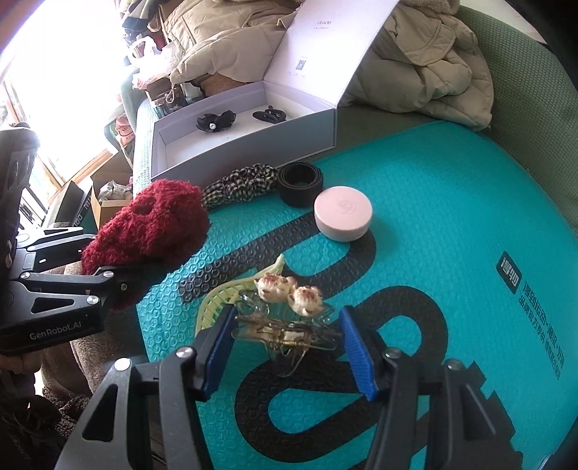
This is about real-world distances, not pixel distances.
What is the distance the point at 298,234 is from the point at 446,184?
201mm

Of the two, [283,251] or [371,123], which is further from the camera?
[371,123]

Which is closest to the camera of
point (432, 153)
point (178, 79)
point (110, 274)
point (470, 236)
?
point (110, 274)

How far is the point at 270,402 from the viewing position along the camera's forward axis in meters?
0.13

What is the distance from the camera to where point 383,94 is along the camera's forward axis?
1.019ft

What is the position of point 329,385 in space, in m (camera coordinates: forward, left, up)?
(0.131, -0.029, -0.094)

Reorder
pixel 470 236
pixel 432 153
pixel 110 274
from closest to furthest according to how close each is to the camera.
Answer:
pixel 110 274
pixel 470 236
pixel 432 153

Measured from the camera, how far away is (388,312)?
15.4 cm

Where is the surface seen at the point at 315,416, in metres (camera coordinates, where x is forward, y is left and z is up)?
(0.120, -0.019, -0.114)

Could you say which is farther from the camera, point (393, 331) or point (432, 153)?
point (432, 153)

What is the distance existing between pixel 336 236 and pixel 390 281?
0.194 feet

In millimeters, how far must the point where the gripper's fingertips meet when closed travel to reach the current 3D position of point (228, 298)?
49

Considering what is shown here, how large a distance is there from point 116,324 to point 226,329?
15.5cm

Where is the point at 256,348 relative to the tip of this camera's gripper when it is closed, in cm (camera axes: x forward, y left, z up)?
(2.1, 2.4, -3.6)

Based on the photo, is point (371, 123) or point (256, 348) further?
point (371, 123)

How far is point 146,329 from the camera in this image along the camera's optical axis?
0.16 meters

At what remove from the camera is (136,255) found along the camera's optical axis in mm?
123

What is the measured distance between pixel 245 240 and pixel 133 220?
0.337 ft

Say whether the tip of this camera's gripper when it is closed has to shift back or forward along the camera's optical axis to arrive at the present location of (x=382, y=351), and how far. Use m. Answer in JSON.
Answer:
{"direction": "back", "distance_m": 0.053}

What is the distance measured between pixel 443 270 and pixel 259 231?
0.17 meters

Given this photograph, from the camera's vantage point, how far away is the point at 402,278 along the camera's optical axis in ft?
0.55

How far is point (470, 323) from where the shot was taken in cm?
13.4

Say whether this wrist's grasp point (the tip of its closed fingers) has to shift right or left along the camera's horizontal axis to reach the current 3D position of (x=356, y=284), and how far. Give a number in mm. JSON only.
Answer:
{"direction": "right", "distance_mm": 53}

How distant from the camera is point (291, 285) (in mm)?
114

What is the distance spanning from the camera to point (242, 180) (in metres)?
0.21

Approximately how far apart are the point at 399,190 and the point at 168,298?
258 mm

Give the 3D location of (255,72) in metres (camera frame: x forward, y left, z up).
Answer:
(0.324, 0.062, 0.342)
